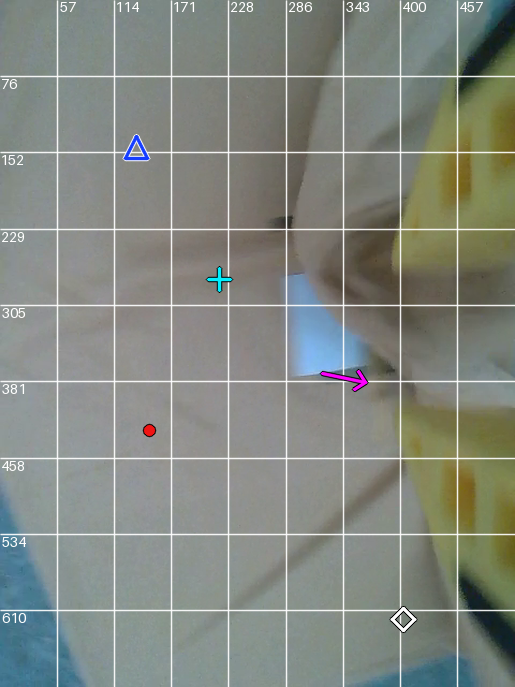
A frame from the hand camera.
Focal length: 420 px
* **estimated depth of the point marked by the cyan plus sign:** 226 mm
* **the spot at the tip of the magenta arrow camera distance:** 261 mm
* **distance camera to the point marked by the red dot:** 245 mm
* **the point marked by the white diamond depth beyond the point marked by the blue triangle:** 129 mm
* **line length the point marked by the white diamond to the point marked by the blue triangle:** 383 mm
